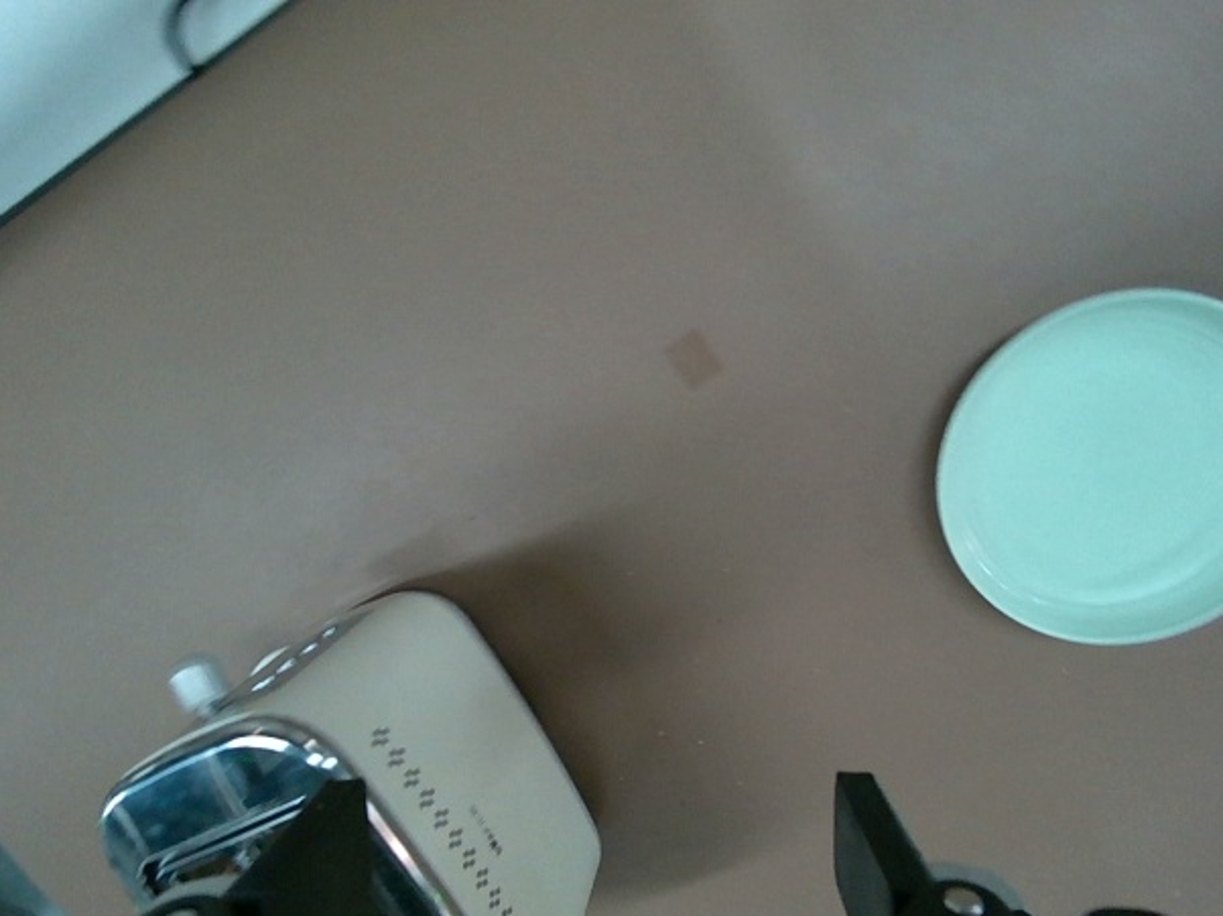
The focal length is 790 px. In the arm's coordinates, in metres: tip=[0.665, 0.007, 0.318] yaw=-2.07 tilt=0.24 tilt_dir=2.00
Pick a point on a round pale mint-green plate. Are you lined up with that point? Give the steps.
Round pale mint-green plate: pixel (1120, 464)
Spot straight below the gripper: (717, 448)
Gap right in the image ≈ 0.231 m
Gap up in the image ≈ -0.006 m
Image right, in the arm's axes = (cos(yaw), sin(yaw)) = (cos(-2.07), sin(-2.07)) = (-0.479, -0.878)
Image up, in the arm's axes = (-sin(yaw), cos(yaw)) = (0.878, -0.479)
Move = gap right * image right + gap up * image up = 0.231 * (-0.479, -0.878) + (-0.006) * (0.878, -0.479) = (-0.116, -0.200) m
New position = tip + move = (0.665, 0.007) + (-0.116, -0.200) = (0.549, -0.193) m
Distance to move = sqrt((-0.116)^2 + (-0.200)^2) = 0.231 m
Lined up (within 0.02 m)? 0.231 >= 0.02, so no
